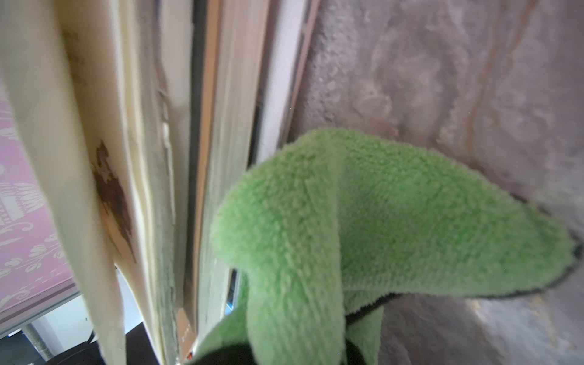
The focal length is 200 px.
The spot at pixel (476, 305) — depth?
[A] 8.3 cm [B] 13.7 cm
A
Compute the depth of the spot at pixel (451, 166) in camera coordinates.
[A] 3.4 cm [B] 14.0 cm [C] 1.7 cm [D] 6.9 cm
D
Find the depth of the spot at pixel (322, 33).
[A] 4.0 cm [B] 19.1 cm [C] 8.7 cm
C
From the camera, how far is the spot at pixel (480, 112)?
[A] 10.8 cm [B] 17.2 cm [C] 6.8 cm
C
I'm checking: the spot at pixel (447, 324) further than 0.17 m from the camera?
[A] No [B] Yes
A
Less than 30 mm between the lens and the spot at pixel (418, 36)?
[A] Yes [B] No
B
